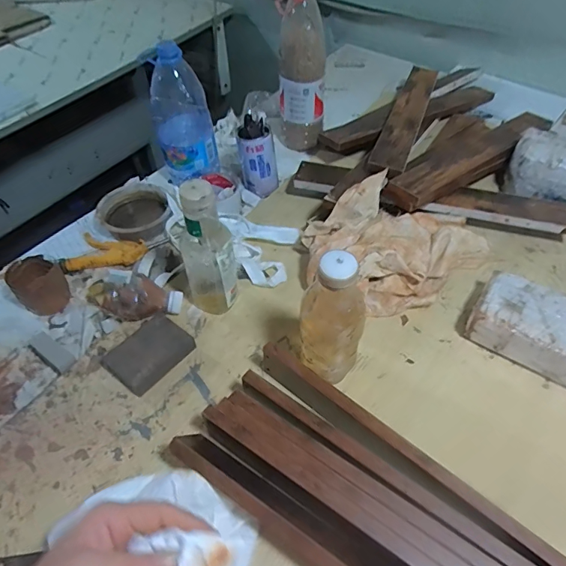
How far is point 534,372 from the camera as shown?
581 mm

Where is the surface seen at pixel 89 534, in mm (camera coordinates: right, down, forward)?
(-127, 165, 288)

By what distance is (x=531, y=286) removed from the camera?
603 mm

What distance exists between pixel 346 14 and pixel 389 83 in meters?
0.266

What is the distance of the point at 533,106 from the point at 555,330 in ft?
2.294

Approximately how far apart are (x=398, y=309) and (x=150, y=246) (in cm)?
45.6

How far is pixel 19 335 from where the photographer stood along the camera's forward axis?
0.712m

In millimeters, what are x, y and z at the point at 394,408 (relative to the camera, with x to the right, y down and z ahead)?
(143, 160, 556)

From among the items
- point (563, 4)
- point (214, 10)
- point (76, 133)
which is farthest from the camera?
point (76, 133)

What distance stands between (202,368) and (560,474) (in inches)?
17.88

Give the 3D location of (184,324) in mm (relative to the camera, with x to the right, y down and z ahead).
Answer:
(-149, 63, 673)

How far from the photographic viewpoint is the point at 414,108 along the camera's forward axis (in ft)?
2.929

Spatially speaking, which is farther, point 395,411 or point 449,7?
point 449,7

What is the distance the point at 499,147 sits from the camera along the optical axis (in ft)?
2.682

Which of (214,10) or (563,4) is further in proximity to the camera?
(214,10)

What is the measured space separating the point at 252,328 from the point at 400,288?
0.231 metres

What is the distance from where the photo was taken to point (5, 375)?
25.31 inches

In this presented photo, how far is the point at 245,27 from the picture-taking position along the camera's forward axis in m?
1.463

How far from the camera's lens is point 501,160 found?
810mm

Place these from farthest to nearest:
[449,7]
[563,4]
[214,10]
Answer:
[214,10]
[449,7]
[563,4]

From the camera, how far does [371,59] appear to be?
119.0cm

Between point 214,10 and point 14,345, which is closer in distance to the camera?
point 14,345

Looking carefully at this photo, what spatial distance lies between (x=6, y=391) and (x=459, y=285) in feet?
2.242
